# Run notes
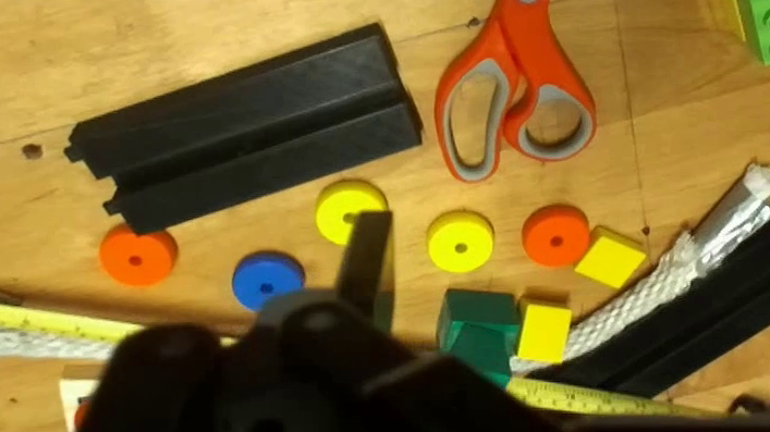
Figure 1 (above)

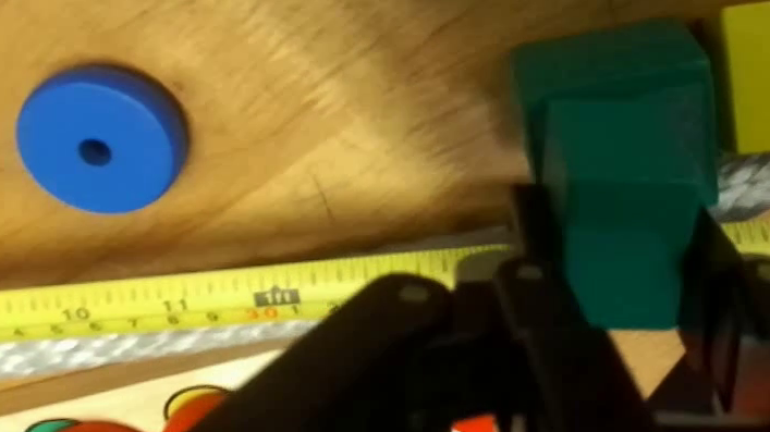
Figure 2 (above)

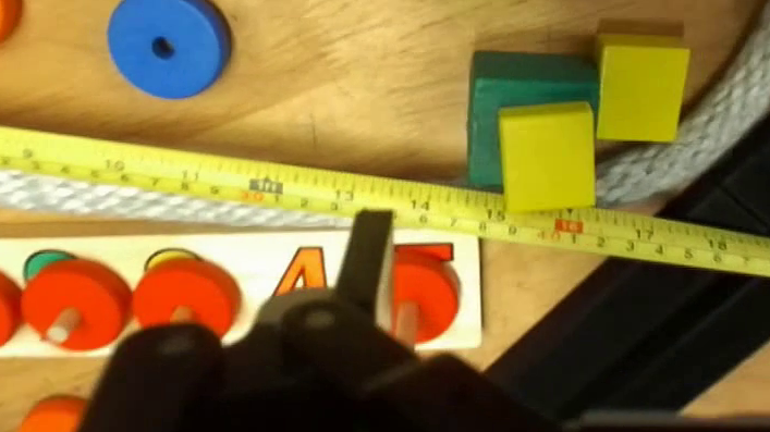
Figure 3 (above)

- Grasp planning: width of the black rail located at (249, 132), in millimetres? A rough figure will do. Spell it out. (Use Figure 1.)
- Sixty-four millimetres
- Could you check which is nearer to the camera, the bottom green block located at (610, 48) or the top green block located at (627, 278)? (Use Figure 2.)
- The top green block
